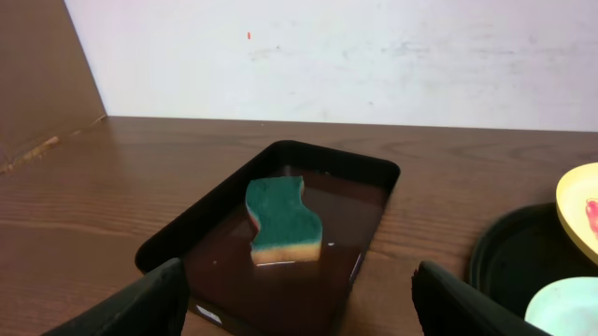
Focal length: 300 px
The scene depth at the brown dish @ (383, 175) is 39.3 centimetres.
Compared with the jaws, the brown dish @ (383, 175) is off to the right.
The distance between the lens and the sponge @ (284, 222) is 31.9 centimetres.
To grasp the sponge @ (284, 222), the jaws have to slide left.
